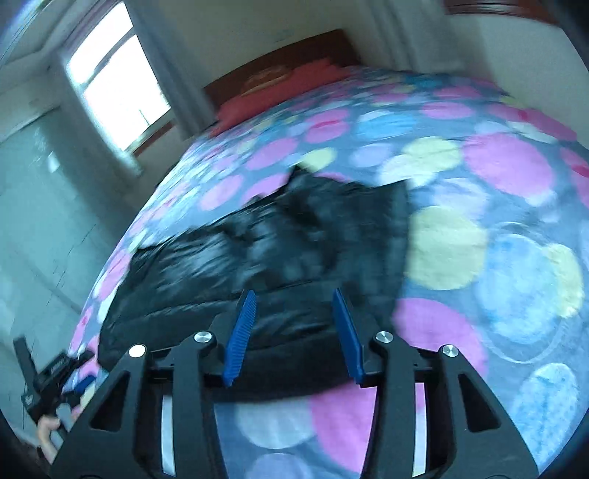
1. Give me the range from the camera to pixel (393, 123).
42.0 centimeters
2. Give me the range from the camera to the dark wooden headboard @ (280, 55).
133.2 centimeters
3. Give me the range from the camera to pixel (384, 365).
6.1 centimeters
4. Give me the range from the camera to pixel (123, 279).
45.7 centimeters
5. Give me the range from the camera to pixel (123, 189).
199.2 centimeters
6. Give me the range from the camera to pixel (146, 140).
173.7 centimeters
